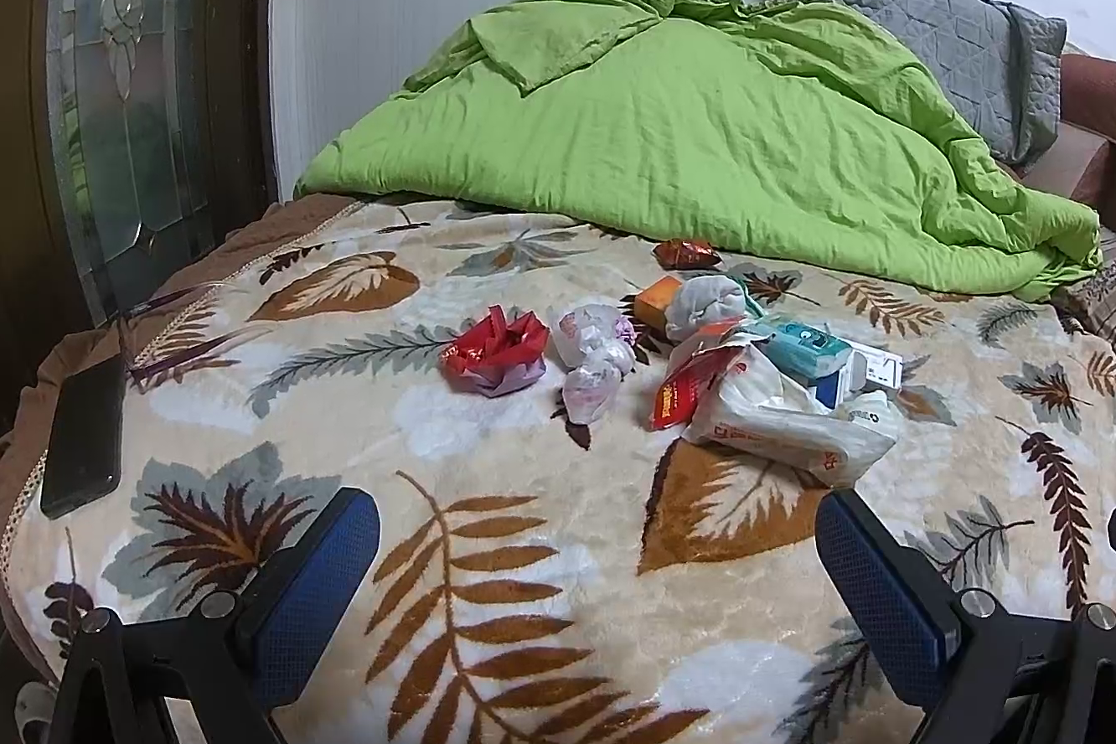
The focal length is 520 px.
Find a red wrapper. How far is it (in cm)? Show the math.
Location: (497, 353)
Edge pixels: (469, 383), (538, 321)
Apparent size = sqrt((538 - 469)^2 + (383 - 321)^2) = 93 px
Physical size: about 6.0 cm
Depth = focal length * physical size / apparent size = 520 * 6.0 / 93 = 33.5 cm
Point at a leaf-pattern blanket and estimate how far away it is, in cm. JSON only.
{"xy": [603, 618], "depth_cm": 20.0}
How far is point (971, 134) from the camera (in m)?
0.66
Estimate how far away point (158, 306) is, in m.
0.38
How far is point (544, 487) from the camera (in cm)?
26.4
